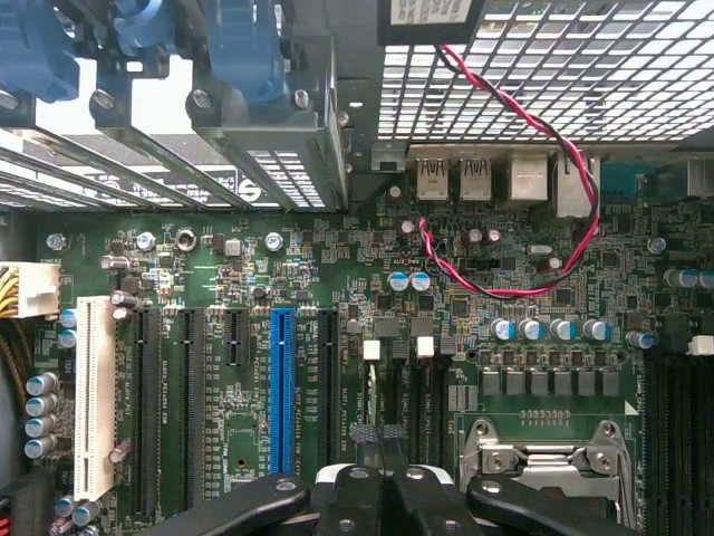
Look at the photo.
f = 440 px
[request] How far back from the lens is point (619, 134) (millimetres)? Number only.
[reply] 154
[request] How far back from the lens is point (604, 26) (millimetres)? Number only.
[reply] 88
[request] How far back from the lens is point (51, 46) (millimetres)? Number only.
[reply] 81
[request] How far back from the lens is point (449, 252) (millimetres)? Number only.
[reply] 198
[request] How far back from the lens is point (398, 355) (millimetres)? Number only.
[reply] 178
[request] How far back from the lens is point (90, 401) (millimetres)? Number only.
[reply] 187
